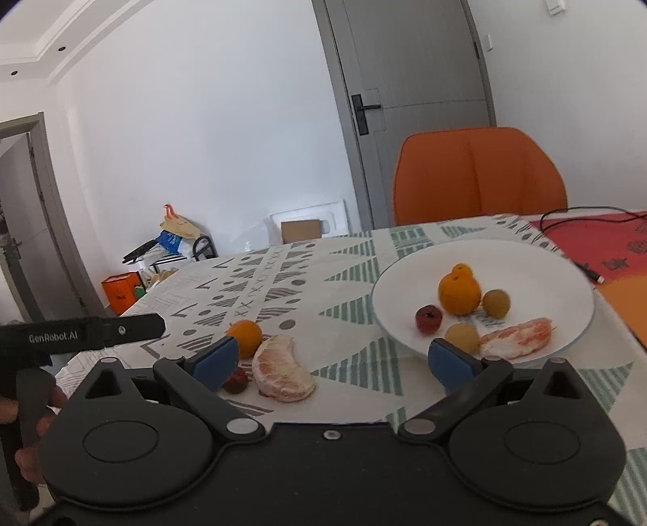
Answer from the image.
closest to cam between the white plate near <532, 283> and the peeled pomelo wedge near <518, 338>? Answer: peeled pomelo wedge
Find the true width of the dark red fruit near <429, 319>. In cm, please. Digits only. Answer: 2.4
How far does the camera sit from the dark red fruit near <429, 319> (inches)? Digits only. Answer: 9.4
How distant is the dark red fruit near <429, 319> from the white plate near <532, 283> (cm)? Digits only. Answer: 12.5
